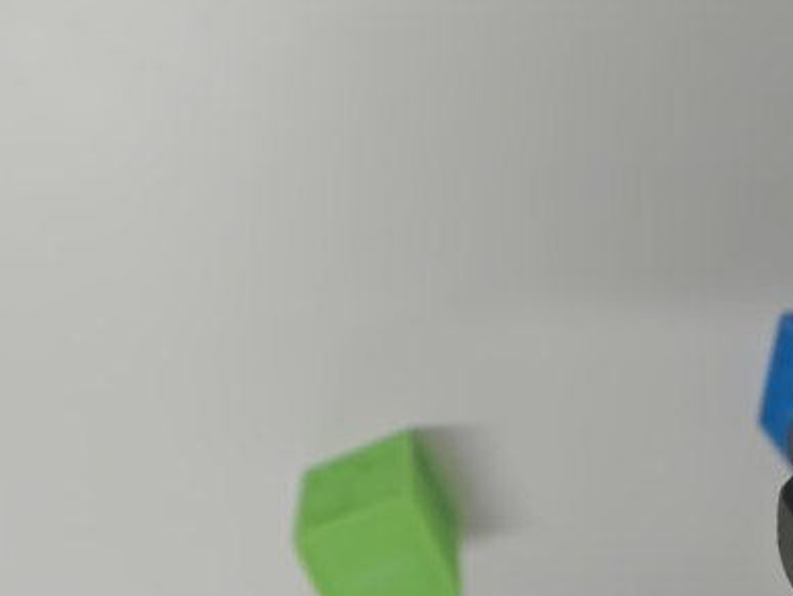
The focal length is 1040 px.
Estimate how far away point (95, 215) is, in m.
0.44
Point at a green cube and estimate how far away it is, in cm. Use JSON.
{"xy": [373, 528], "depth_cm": 42.3}
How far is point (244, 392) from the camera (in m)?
0.46
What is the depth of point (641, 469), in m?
0.47
